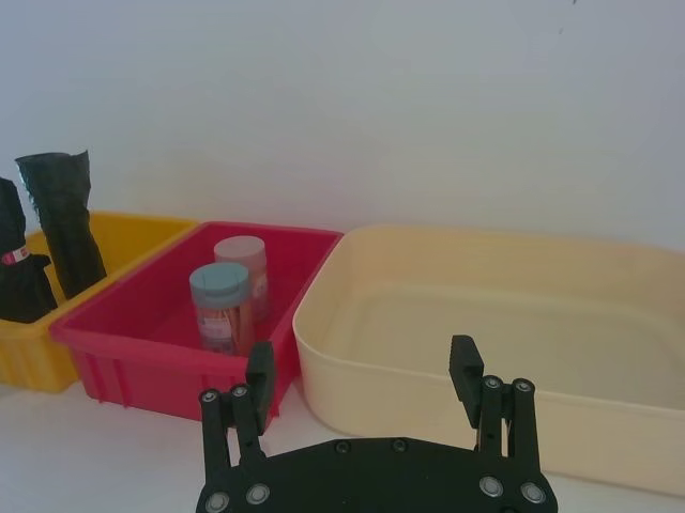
(1) Is the surface at (277, 96) at a shallower depth than the bag seen at (13, 278)? Write 1 for yes and 0 for no.
Solution: 0
(2) What's the spatial distance between the surface at (382, 350) and the bag seen at (13, 278)?
Solution: 0.324 meters.
(3) i need the depth for the surface at (73, 309)
Solution: 0.334 meters.
(4) Report the point-to-point distance between the surface at (73, 309) and the surface at (563, 475).
Solution: 0.379 meters.
(5) Give me the depth of the surface at (498, 362).
Solution: 0.382 meters.
(6) What's the depth of the surface at (565, 400) in this frame?
Solution: 0.236 meters.
